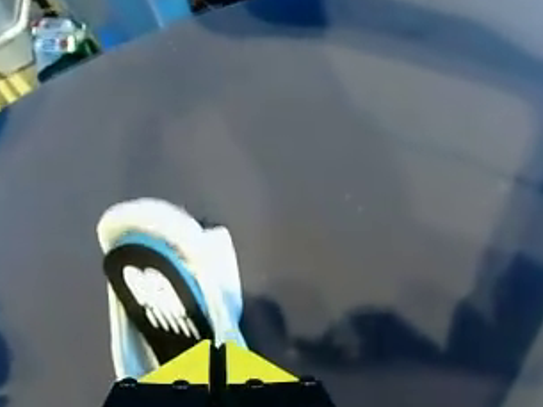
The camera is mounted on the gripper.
Pixel (226,231) is how far from the camera?
a: 160 mm b: 660 mm c: 325 mm
c
the depth at pixel (502,301)?
a: 96 mm b: 297 mm c: 169 mm d: 55 mm
b
Of pixel (456,242) and pixel (456,73), which sits deeper in the scene?
a: pixel (456,242) b: pixel (456,73)
b
Can you estimate how far pixel (502,301) is from pixel (435,214)?
a: 54 mm b: 154 mm c: 77 mm d: 109 mm
d
Along the viewing direction, how far away is pixel (56,201)?
a: 840 mm b: 1321 mm c: 340 mm d: 534 mm
c
What's the depth of pixel (339,178) in this frame?
a: 571 mm b: 965 mm c: 200 mm d: 337 mm
d
Report the depth value at pixel (435,214).
a: 620 mm b: 324 mm
b
